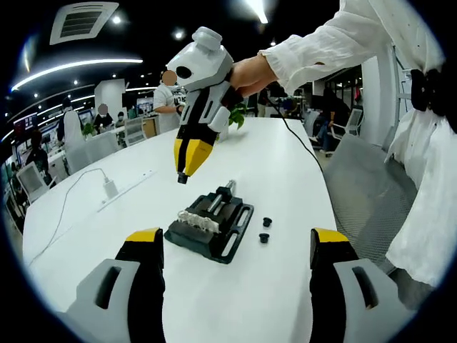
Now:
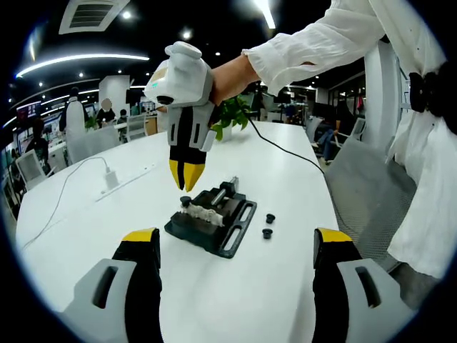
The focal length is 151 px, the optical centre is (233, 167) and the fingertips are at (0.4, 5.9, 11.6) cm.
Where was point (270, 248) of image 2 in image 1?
[267, 252]
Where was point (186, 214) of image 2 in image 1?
[184, 222]
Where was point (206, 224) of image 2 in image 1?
[202, 231]
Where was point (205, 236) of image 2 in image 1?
[202, 243]
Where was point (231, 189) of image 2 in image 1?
[228, 194]
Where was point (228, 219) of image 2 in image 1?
[225, 224]
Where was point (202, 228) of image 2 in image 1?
[199, 236]
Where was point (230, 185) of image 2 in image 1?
[226, 190]
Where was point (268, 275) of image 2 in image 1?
[265, 280]
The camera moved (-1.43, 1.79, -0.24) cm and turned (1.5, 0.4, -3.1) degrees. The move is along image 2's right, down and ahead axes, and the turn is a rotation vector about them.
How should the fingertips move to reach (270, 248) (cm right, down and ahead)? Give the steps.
Same point in image 1: (267, 252)
Lens distortion: too large to triangulate
Estimated depth ≈ 22.7 cm
Right of the camera ≈ 6.5 cm
Down from the camera ≈ 13.8 cm
Offset = (right, down, depth) - fingertips = (6.5, 13.8, 22.7) - (0.4, 5.9, 11.6) = (6.1, 7.9, 11.1) cm
Between the fingers? no
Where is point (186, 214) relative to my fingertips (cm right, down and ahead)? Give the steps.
Same point in image 1: (184, 222)
Lens distortion: too large to triangulate
Estimated depth ≈ 23.8 cm
Right of the camera ≈ -7.8 cm
Down from the camera ≈ 7.8 cm
Offset = (right, down, depth) - fingertips = (-7.8, 7.8, 23.8) - (0.4, 5.9, 11.6) = (-8.2, 1.9, 12.2) cm
Between the fingers? no
